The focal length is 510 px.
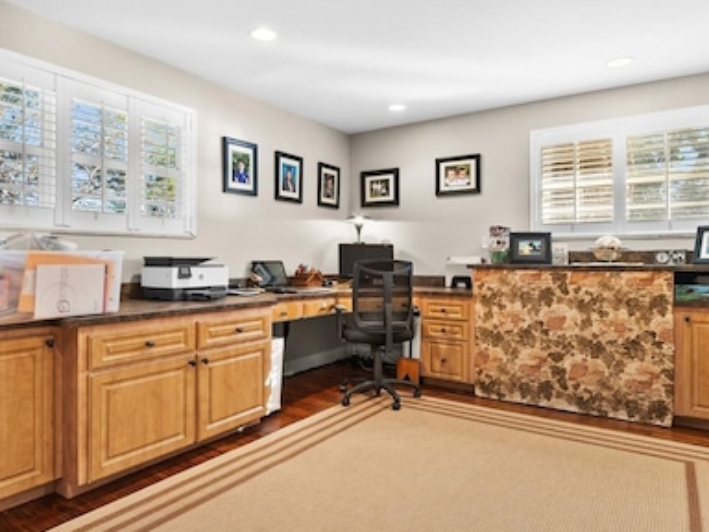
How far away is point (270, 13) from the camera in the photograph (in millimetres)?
2993

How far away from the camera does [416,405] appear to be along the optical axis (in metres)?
3.92

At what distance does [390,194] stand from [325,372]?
78.1 inches

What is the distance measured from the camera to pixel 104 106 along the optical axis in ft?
10.8

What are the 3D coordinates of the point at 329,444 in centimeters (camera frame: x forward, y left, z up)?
(306, 15, -107)

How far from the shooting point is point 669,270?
358 centimetres

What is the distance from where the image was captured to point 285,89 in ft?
14.0

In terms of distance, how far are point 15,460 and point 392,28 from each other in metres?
3.08

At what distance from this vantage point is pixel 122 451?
2.50 metres

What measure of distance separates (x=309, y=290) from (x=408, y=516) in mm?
2246

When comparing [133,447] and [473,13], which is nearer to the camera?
[133,447]

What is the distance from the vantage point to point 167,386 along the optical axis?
8.91ft

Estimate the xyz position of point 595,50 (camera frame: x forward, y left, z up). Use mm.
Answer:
(3537, -1642, 1469)

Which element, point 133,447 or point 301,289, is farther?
point 301,289

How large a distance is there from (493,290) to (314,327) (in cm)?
185

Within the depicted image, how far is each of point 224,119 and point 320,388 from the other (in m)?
2.39

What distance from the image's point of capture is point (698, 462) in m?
2.89

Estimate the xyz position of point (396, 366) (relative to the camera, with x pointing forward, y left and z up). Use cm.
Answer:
(478, -38, -94)

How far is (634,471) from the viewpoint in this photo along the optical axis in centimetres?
275

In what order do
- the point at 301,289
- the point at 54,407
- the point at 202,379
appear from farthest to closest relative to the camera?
the point at 301,289 > the point at 202,379 > the point at 54,407

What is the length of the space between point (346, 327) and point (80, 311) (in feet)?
6.77

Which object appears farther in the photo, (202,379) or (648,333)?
(648,333)

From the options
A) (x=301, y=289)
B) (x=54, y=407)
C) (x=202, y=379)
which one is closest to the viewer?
(x=54, y=407)
